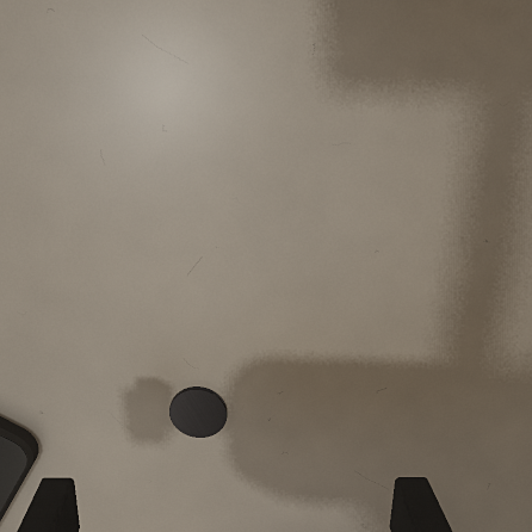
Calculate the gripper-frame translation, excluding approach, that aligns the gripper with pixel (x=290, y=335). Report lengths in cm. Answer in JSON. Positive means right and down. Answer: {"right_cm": 2.1, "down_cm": -2.3}
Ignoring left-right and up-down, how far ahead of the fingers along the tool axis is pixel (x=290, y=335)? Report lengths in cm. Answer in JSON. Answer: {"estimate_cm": 5.5}
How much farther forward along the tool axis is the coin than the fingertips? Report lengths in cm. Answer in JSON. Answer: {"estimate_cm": 5.6}
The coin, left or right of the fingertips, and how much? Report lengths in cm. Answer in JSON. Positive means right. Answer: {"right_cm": -1.4}
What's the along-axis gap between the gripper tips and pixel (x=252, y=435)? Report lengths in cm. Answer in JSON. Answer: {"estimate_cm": 5.7}
